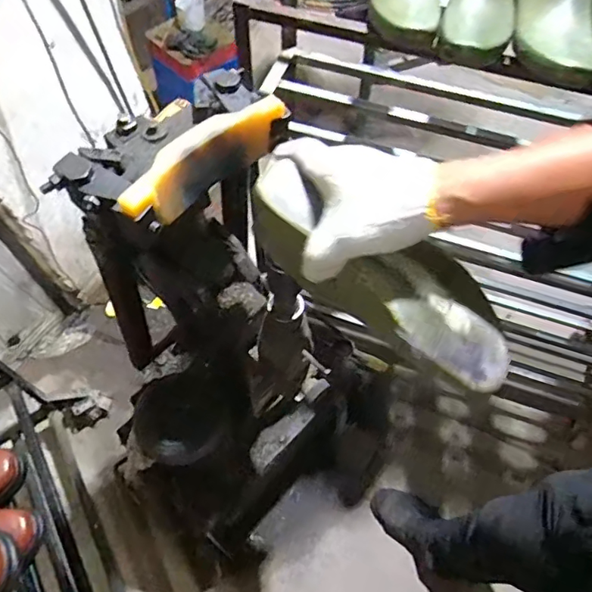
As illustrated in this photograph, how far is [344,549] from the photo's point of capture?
1.303m

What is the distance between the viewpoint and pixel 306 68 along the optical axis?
107.1 centimetres

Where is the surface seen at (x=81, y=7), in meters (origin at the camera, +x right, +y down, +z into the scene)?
(-0.465, -0.624, 1.097)

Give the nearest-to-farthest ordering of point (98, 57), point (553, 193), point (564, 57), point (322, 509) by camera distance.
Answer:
point (553, 193), point (564, 57), point (98, 57), point (322, 509)

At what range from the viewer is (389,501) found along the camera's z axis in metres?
1.322

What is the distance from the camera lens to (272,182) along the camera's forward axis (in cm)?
43.7

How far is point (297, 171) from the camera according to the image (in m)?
0.435

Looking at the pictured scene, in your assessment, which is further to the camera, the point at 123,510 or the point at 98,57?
the point at 123,510

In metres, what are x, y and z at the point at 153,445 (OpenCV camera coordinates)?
(-0.271, 0.283, 0.960)

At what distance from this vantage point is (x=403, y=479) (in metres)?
1.354

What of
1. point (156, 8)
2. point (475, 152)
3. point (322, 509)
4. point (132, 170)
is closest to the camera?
point (132, 170)

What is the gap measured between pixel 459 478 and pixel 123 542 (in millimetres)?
894

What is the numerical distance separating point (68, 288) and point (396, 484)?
1067mm

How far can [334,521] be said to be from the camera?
132.2cm

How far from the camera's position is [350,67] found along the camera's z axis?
1025mm

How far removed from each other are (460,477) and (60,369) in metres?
1.174

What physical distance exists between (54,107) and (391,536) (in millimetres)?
1333

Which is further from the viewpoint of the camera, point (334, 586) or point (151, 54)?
point (151, 54)

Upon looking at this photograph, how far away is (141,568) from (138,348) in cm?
66.0

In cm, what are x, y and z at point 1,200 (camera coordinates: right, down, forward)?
(-65.5, -21.3, 112.8)

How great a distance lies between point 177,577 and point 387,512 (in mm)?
549

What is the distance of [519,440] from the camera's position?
56.74 inches

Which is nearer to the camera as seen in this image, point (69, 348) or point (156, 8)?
point (69, 348)
